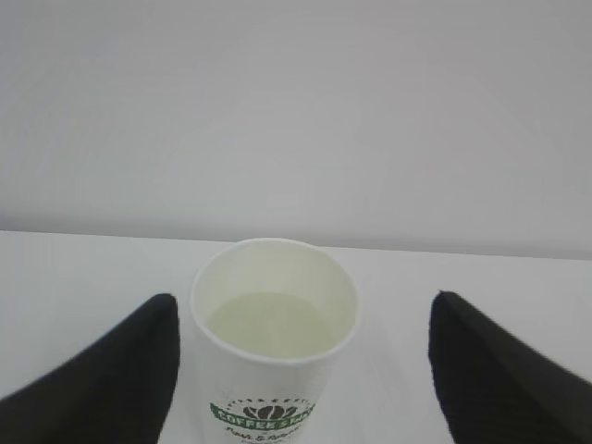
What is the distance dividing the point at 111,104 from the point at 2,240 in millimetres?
151

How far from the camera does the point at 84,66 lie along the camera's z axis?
0.39 meters

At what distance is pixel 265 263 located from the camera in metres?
0.26

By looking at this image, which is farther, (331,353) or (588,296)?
(588,296)

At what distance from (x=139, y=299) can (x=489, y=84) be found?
1.179 feet

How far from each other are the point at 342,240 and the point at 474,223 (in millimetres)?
148

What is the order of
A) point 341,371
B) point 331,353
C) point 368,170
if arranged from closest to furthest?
1. point 331,353
2. point 341,371
3. point 368,170

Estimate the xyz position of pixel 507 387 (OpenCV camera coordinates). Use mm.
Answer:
(35, 30, 76)

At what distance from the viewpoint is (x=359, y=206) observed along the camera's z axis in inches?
18.97

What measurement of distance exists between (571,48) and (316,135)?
0.24m

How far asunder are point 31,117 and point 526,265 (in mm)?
511

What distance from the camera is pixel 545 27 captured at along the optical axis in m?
0.40

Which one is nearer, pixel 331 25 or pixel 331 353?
pixel 331 353

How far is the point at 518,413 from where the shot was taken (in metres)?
0.07

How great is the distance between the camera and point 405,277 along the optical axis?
44.4cm

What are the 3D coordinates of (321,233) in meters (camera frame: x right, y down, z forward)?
(0.028, 0.029, 0.497)

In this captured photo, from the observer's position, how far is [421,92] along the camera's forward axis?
16.52 inches

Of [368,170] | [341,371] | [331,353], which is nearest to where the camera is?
[331,353]

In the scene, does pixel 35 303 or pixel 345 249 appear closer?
pixel 35 303

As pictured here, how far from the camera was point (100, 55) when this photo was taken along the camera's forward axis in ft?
1.26

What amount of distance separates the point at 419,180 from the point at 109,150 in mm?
306

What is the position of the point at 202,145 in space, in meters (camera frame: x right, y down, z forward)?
(-0.089, -0.058, 0.432)

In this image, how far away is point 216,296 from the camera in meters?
0.24
